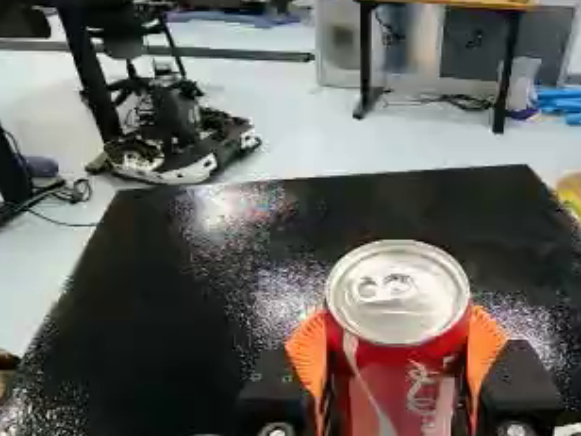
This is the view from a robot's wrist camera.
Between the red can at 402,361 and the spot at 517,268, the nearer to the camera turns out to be the red can at 402,361.
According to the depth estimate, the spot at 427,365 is 15.5 cm from the camera.
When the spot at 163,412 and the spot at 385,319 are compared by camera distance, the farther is the spot at 163,412.
